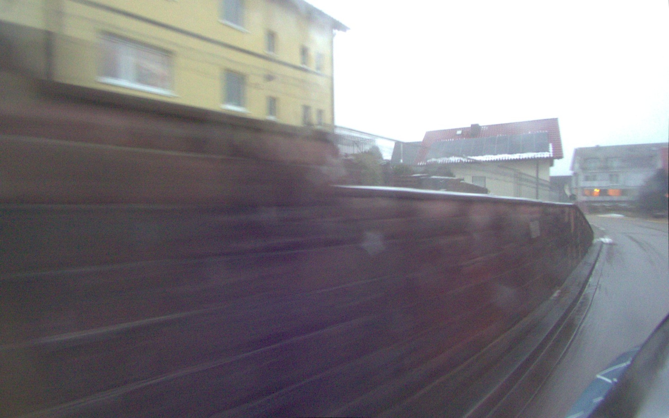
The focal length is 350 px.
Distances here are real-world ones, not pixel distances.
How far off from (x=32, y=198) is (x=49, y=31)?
24.1 inches

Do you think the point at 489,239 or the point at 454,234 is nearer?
the point at 454,234

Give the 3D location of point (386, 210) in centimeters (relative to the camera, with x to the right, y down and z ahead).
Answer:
(42, 4, 257)

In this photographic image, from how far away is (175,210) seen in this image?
1.61 m

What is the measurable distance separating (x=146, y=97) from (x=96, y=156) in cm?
36

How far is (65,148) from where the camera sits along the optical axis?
4.47 ft

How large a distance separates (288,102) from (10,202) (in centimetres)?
164

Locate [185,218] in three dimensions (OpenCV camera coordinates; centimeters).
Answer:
(-67, 6, 161)

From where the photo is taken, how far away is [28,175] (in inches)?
51.0

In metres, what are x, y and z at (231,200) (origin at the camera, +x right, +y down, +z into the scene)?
(-0.50, -0.02, 1.77)

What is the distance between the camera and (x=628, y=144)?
7383cm

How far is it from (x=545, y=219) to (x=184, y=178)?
18.8ft

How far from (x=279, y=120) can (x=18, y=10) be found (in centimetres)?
129

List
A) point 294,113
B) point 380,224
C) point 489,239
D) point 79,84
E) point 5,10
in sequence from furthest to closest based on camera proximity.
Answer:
1. point 489,239
2. point 380,224
3. point 294,113
4. point 79,84
5. point 5,10

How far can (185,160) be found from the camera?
164cm

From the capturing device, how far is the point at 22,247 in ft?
4.05

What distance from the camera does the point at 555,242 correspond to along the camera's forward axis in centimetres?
583

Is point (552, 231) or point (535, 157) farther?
point (535, 157)

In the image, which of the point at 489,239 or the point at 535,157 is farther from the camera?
the point at 535,157

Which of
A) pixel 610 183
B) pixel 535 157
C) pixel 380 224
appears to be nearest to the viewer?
pixel 380 224

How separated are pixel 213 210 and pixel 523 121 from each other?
131 ft

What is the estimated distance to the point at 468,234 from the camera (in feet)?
11.1

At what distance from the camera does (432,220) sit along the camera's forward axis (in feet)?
9.75
